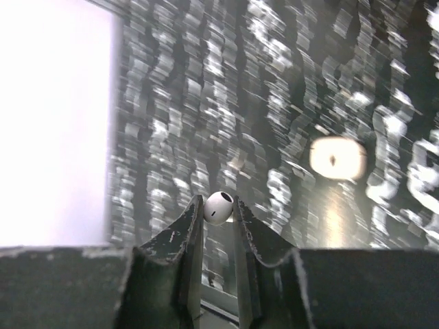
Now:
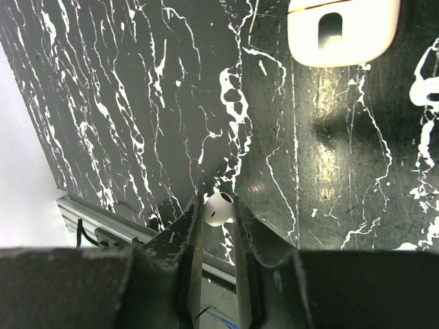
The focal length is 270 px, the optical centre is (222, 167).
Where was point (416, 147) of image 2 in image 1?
[370, 219]
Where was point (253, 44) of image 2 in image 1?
[290, 159]
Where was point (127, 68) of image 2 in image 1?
[207, 160]
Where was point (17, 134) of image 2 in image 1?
[89, 191]
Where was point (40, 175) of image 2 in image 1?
[91, 227]
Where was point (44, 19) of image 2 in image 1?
[153, 122]
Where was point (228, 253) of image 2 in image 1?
hidden
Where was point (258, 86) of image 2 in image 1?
[291, 180]
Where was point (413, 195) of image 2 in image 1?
[371, 247]
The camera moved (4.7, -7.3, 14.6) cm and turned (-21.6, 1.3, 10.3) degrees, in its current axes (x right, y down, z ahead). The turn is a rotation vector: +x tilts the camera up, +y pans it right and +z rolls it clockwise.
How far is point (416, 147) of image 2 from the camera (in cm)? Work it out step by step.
In image 1: (370, 219)
Lens distortion: small
Without the rotation = (370, 219) rotated by (21.6, -1.3, -10.3) degrees = (362, 89)
Disparity in y = 89 − 147 = -58 px
Pixels from centre = 89 − 167 = -78 px
Depth = (focal length × move down − pixels from centre × move ahead) ÷ disparity = (270 × (-7.3) − (-78) × 14.6) ÷ (-58) = (-1971 − (-1138.8)) ÷ (-58) = -832.2 ÷ (-58) = 14.3 cm
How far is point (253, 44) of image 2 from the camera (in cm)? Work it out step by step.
In image 1: (290, 159)
Lens distortion: small
Without the rotation = (290, 159) rotated by (21.6, -1.3, -10.3) degrees = (277, 38)
Disparity in x = 277 − 253 = 24 px
Pixels from centre = 277 − 222 = 55 px
Depth = (focal length × move right − pixels from centre × move ahead) ÷ disparity = (270 × 4.7 − 55 × 14.6) ÷ 24 = (1269 − 803) ÷ 24 = 466 ÷ 24 = 19.4 cm
